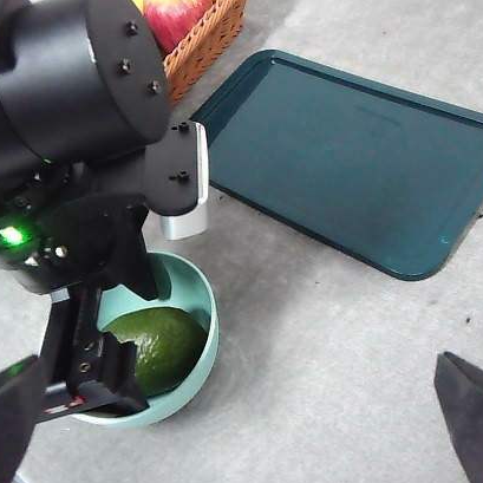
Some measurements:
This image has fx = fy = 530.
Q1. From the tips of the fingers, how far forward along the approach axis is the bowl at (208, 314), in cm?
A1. For the fingertips to be even with the bowl, the arm must advance 21.6 centimetres.

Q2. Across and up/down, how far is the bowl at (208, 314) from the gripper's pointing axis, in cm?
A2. To center the bowl at (208, 314) on the tool axis, the gripper moves 2.2 centimetres to the left and 10.5 centimetres down.

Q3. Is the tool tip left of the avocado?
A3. No

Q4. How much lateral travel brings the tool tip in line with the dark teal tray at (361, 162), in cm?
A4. For the fingers to line up with the dark teal tray, the hand should shift 10.0 centimetres to the right.

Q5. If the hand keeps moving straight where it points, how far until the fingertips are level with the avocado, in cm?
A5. The along-axis distance from the fingertips to the avocado works out to 17.9 centimetres.

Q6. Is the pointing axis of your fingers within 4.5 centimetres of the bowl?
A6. No

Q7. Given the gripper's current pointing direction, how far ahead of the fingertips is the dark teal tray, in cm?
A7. Depth-wise, along the approach, the dark teal tray lies in front of the fingers by 32.9 centimetres.

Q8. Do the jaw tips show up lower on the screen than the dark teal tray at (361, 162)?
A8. Yes.

